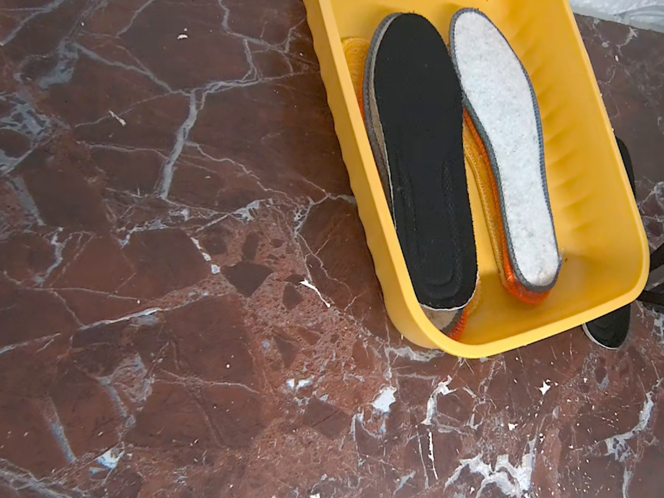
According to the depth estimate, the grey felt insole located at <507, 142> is 36.5 cm from the camera.
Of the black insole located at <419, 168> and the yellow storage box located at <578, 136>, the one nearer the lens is the black insole.
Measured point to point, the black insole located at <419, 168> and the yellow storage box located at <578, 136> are 18.2 cm apart.
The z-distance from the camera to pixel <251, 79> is 35.3 cm.
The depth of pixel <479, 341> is 28.1 cm.
